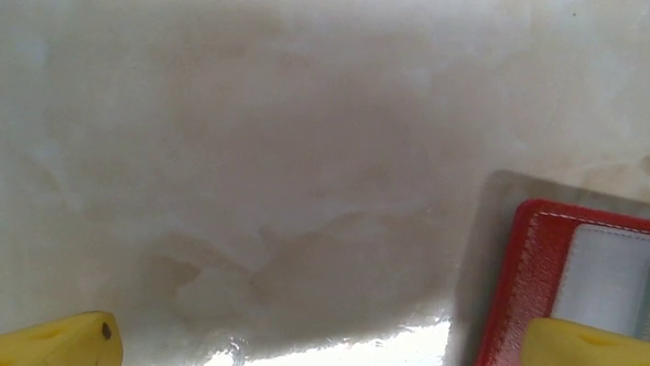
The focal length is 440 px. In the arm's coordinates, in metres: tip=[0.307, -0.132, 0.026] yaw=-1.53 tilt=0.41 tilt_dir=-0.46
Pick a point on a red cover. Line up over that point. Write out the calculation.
Red cover: pixel (543, 224)
Going straight down, the gripper lands at: (309, 311)
Gap right in the picture ≈ 0.058 m
Gap up in the picture ≈ 0.022 m
Picture right, in the arm's axes = (cos(yaw), sin(yaw)) = (cos(-1.53), sin(-1.53)) = (0.041, -0.999)
Picture up, in the arm's axes = (-sin(yaw), cos(yaw)) = (0.999, 0.041)
Move = gap right × picture right + gap up × picture up = 0.058 × (0.041, -0.999) + 0.022 × (0.999, 0.041) = (0.024, -0.057) m
New position = tip + move = (0.307, -0.132) + (0.024, -0.057) = (0.331, -0.189) m
Length of the move = √(0.024² + (-0.057)²) = 0.062 m
Lined up already (within 0.02 m)? 0.062 ≥ 0.02, so no
